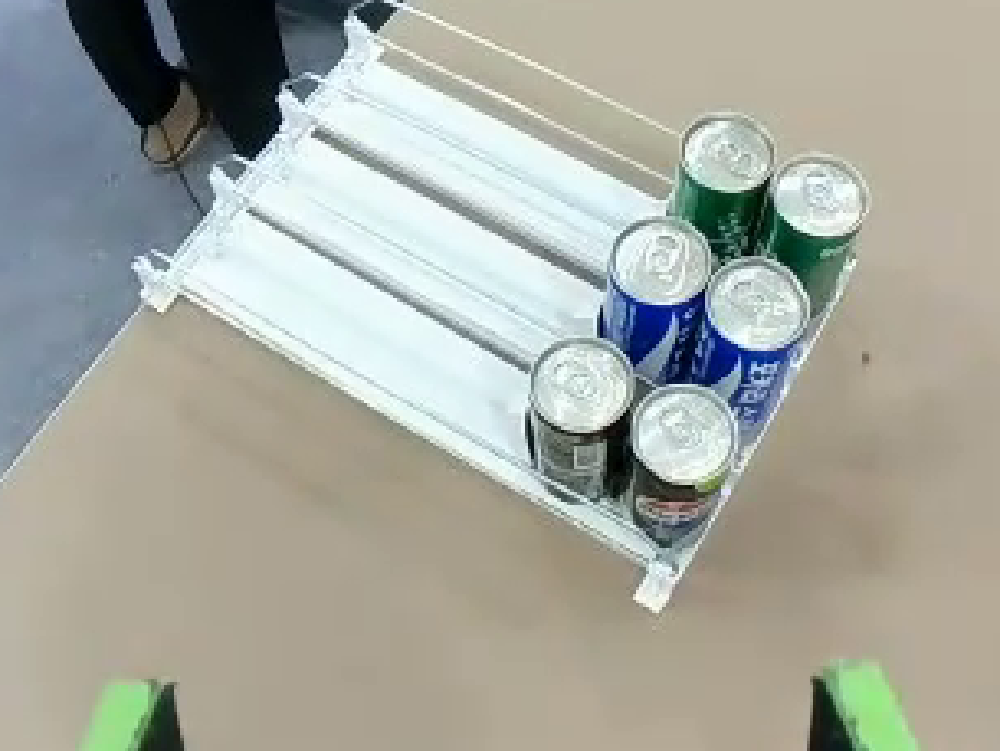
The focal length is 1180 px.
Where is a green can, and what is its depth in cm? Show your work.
Location: (726, 155)
Edge pixels: (681, 177), (764, 194)
Size in the image = sqrt((764 - 681)^2 + (194 - 177)^2) = 85 px
Actual size ≈ 4.4 cm
Depth = focal length * actual size / size in the image = 1180 * 4.4 / 85 = 61.1 cm
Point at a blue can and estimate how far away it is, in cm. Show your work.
Location: (660, 277)
Edge pixels: (607, 288), (700, 310)
Size in the image = sqrt((700 - 607)^2 + (310 - 288)^2) = 96 px
Actual size ≈ 4.7 cm
Depth = focal length * actual size / size in the image = 1180 * 4.7 / 96 = 57.8 cm
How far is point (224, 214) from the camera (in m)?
0.760
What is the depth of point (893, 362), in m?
0.705
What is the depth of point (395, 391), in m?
0.700
